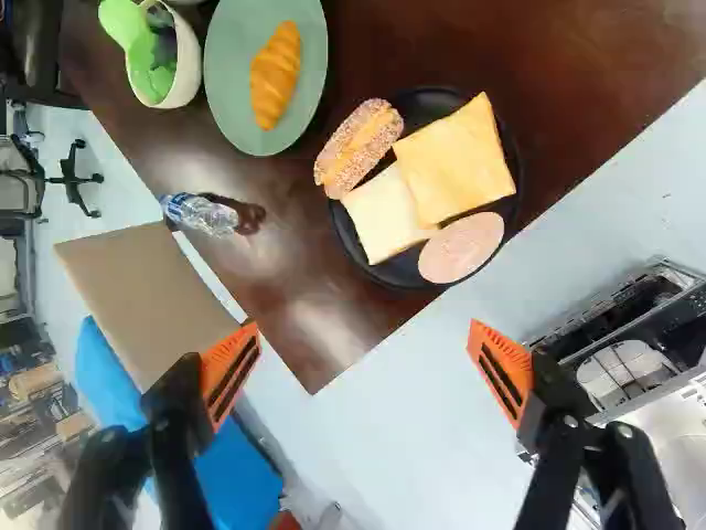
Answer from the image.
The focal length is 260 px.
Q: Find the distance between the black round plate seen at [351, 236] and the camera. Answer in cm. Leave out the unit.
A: 40.6
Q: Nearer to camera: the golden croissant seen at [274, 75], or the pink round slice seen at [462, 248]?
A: pink round slice
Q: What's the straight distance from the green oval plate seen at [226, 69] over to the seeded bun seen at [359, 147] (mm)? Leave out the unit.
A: 322
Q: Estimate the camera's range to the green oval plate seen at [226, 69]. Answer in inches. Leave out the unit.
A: 17.3
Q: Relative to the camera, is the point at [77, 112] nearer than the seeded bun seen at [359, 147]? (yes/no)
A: No.
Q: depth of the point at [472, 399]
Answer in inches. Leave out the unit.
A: 47.1
